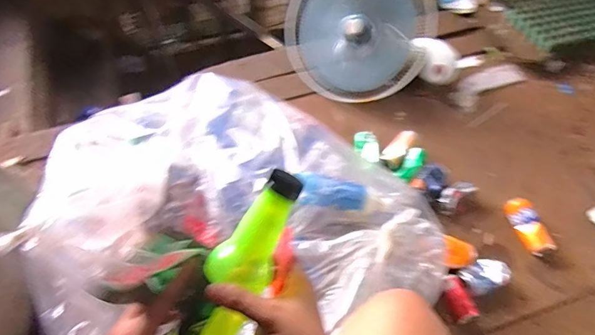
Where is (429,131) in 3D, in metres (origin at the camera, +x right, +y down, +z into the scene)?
(0.411, -0.113, 1.273)

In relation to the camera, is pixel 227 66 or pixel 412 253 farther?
pixel 227 66

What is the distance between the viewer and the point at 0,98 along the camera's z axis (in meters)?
1.580

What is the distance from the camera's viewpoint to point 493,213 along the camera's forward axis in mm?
1122

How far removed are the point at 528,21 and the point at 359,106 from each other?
0.712 m

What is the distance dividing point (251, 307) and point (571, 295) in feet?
3.258

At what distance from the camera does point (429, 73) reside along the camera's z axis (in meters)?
1.291

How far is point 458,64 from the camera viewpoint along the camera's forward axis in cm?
137.2

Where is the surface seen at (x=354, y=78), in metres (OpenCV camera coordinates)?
(0.184, -0.285, 1.315)

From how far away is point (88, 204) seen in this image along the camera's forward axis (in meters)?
0.743

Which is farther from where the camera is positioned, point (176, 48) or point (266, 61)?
point (176, 48)

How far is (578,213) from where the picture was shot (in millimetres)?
1128

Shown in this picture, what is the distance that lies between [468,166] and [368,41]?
484mm

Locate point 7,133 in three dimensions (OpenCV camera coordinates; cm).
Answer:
(-91.2, -10.6, 130.0)

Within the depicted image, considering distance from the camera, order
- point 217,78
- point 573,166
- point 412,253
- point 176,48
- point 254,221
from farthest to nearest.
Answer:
point 176,48
point 573,166
point 217,78
point 412,253
point 254,221

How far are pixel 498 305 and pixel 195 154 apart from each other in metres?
0.815

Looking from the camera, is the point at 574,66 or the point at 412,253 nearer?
the point at 412,253

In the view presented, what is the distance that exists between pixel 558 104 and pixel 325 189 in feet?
2.960

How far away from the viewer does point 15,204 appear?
817 mm

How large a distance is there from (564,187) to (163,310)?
1.199m

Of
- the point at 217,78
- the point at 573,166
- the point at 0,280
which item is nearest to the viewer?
the point at 0,280

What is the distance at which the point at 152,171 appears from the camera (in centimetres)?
88.7

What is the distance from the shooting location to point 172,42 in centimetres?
243.7
